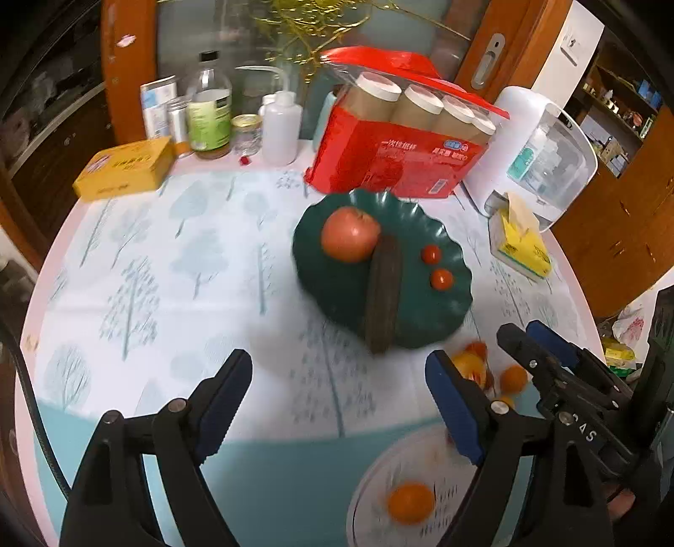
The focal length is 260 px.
closest between the yellow box at (x=127, y=168) and the dark cucumber at (x=383, y=295): the dark cucumber
camera range to the red apple at (x=351, y=235): 27.8cm
the dark cucumber at (x=383, y=295) grip opening: 3.1cm
depth at the dark green scalloped plate at (x=447, y=295): 32.5cm
